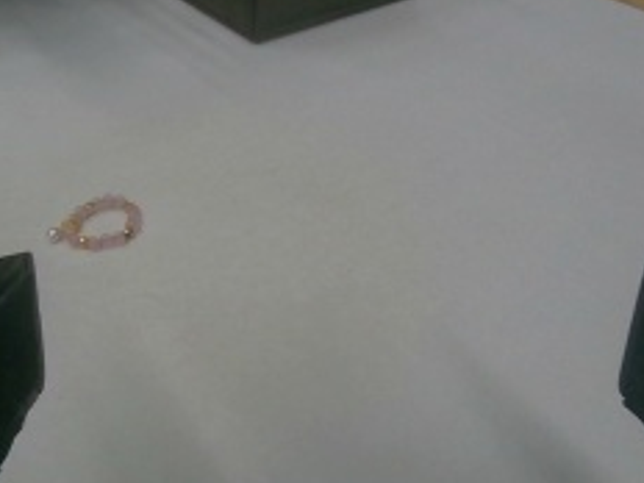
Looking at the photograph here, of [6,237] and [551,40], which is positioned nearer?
[6,237]

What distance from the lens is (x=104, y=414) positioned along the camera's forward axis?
161 mm

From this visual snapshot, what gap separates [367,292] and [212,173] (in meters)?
0.09

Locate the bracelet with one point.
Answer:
(98, 226)

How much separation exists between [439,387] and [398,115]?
14.8 cm

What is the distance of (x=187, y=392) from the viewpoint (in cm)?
16.9

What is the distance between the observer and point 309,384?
17.5 centimetres

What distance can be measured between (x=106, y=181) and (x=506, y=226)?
0.511 ft

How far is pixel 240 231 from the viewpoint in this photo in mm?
219

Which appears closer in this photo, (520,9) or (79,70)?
(79,70)

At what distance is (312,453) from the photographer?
0.522ft

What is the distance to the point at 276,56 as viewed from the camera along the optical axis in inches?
12.64

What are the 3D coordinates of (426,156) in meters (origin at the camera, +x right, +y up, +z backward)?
(0.044, 0.036, -0.263)

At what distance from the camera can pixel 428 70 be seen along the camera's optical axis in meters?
0.32

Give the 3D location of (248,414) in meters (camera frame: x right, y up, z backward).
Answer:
(-0.021, -0.048, -0.165)

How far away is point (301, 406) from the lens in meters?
0.17

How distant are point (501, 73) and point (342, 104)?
0.09m

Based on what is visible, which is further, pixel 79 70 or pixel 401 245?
pixel 79 70
